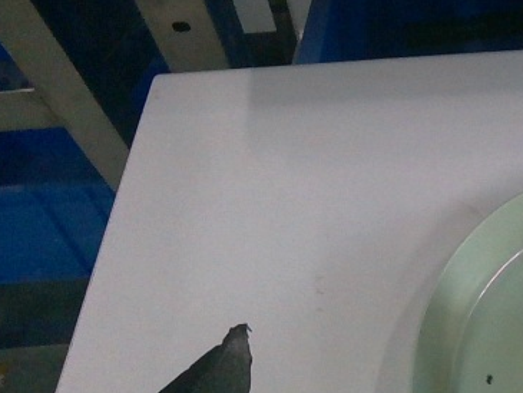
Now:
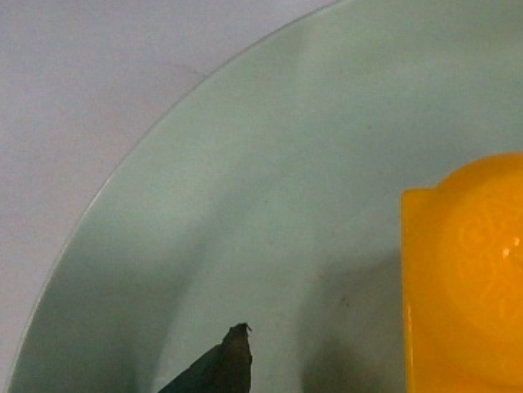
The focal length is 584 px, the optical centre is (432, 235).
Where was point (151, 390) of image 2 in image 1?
[457, 376]
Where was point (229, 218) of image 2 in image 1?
[498, 283]
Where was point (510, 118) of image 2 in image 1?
out of view
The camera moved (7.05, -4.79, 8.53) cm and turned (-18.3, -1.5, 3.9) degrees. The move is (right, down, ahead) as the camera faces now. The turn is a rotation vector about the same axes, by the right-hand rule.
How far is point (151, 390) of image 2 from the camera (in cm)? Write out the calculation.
Same point in image 1: (457, 376)
Lens distortion: small
Corrected for the turn = (457, 376) rotated by (18.3, 1.5, -3.9) degrees = (475, 184)
Disparity in x = 475 − 151 = 324 px
Pixels from centre = 475 − 432 = 43 px
Depth = (focal length × move right − pixels from centre × move ahead) ÷ disparity = (584 × 7.05 − 43 × 8.53) ÷ 324 = (4117.2 − 366.79) ÷ 324 = 3750.41 ÷ 324 = 11.6 cm
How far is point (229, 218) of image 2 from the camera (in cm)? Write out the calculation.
Same point in image 1: (498, 283)
Lens distortion: small
Corrected for the turn = (498, 283) rotated by (18.3, 1.5, -3.9) degrees = (512, 88)
Disparity in x = 512 − 229 = 283 px
Pixels from centre = 512 − 432 = 80 px
Depth = (focal length × move right − pixels from centre × move ahead) ÷ disparity = (584 × 7.05 − 80 × 8.53) ÷ 283 = (4117.2 − 682.4) ÷ 283 = 3434.8 ÷ 283 = 12.1 cm
